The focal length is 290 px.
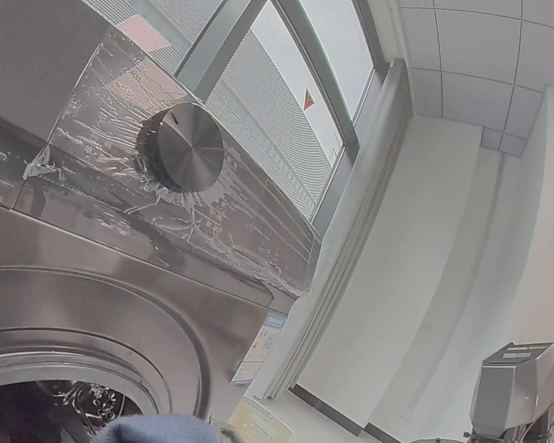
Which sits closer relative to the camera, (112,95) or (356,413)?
(112,95)

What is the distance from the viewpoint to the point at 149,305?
20.8cm

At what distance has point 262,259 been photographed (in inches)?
11.63

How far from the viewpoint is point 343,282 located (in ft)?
7.793

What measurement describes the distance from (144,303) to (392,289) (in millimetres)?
2454

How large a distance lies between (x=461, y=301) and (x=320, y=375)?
1330 mm

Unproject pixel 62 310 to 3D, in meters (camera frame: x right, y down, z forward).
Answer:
(-0.138, 0.056, 0.151)

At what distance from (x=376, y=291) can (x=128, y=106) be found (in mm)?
2510

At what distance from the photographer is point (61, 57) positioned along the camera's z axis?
113 mm

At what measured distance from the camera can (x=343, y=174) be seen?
88.75 inches

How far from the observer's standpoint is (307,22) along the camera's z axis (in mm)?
1450

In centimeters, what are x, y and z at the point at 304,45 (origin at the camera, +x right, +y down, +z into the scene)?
(18.7, -93.6, 150.3)

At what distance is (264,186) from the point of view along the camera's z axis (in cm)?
28.8

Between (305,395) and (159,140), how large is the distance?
2604 mm

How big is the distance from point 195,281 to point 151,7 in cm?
112.3

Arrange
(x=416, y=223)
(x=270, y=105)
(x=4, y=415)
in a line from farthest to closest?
1. (x=416, y=223)
2. (x=270, y=105)
3. (x=4, y=415)

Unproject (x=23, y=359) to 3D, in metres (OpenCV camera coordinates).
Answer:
(-0.159, 0.087, 0.127)

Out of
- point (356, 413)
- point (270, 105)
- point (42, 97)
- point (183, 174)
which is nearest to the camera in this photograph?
point (42, 97)

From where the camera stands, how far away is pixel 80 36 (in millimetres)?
121

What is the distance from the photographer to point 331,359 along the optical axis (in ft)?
7.564

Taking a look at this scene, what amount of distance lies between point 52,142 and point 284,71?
1563 millimetres

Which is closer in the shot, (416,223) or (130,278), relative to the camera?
(130,278)

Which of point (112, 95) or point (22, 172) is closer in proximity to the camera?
point (22, 172)
